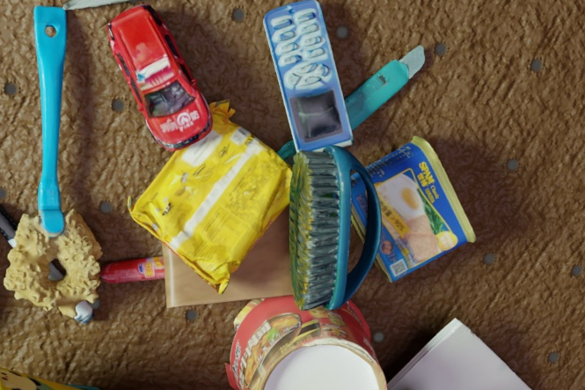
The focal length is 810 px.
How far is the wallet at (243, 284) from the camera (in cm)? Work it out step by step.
Edges: (164, 269), (289, 253)
Actual size ≈ 10.8 cm
Size in pixels = √((289 − 164)² + (269 − 253)²) = 126 px
Depth = focal length × actual size ÷ size in pixels = 810 × 10.8 ÷ 126 = 69.4 cm
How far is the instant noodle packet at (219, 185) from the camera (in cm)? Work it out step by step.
Edges: (262, 142), (172, 253)
Actual size ≈ 11.8 cm
Size in pixels = √((262 − 172)² + (253 − 142)²) = 143 px
Depth = focal length × actual size ÷ size in pixels = 810 × 11.8 ÷ 143 = 66.8 cm
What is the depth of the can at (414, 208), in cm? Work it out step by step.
Edges: (379, 159), (430, 262)
Actual size ≈ 10.0 cm
Size in pixels = √((430 − 379)² + (262 − 159)²) = 115 px
Depth = focal length × actual size ÷ size in pixels = 810 × 10.0 ÷ 115 = 70.4 cm
